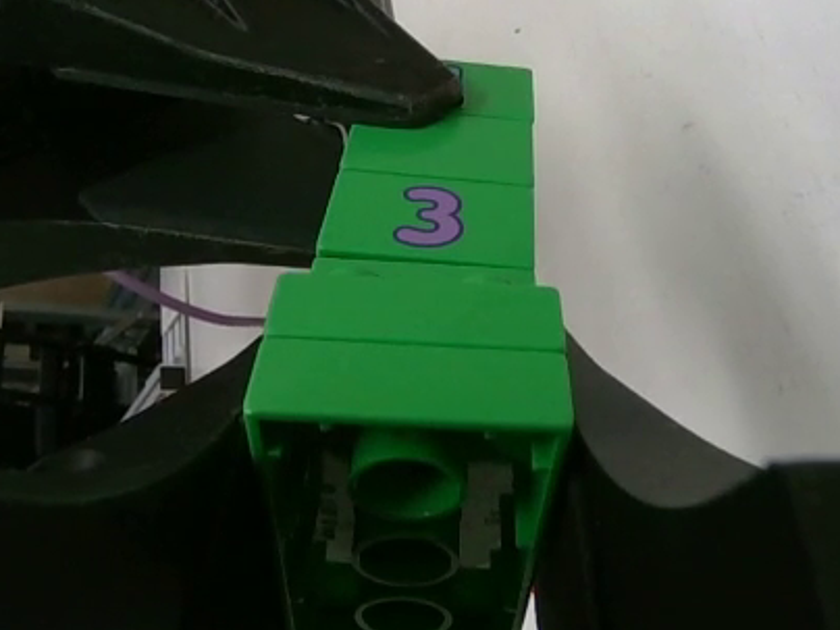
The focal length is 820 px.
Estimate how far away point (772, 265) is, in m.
0.330
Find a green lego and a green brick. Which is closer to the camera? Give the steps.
Green lego: at (462, 146), depth ≈ 13.8 cm
Green brick: at (429, 312), depth ≈ 9.4 cm
Comparison: 9.4 < 13.8
Closer to the camera: green brick
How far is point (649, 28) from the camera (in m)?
0.407
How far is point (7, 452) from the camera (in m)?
2.078
